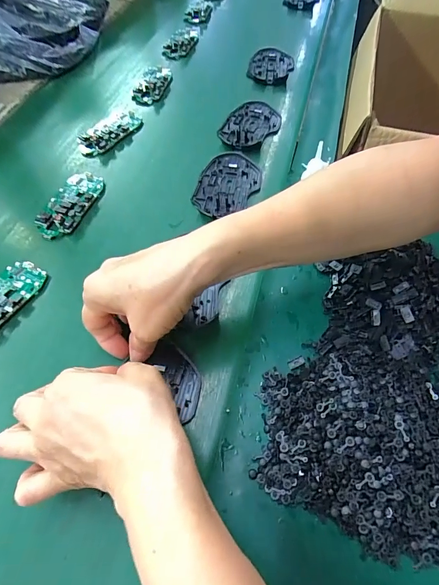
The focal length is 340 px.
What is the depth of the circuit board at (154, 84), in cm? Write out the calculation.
Edges: (133, 87), (169, 87)
Physical size ≈ 5.6 cm
Size in the image = 169 - 133 = 36 px
Depth = focal length · physical size / size in the image = 340 · 5.6 / 36 = 52.9 cm
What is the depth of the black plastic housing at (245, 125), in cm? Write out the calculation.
Edges: (224, 144), (273, 108)
Physical size ≈ 8.6 cm
Size in the image = √((273 - 224)² + (144 - 108)²) = 61 px
Depth = focal length · physical size / size in the image = 340 · 8.6 / 61 = 47.9 cm
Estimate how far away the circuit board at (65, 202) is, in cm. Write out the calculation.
Edges: (94, 175), (43, 237)
Physical size ≈ 9.1 cm
Size in the image = √((94 - 43)² + (237 - 175)²) = 80 px
Depth = focal length · physical size / size in the image = 340 · 9.1 / 80 = 38.7 cm
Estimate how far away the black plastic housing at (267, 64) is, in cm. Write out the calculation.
Edges: (248, 66), (294, 66)
Physical size ≈ 7.7 cm
Size in the image = 294 - 248 = 46 px
Depth = focal length · physical size / size in the image = 340 · 7.7 / 46 = 56.9 cm
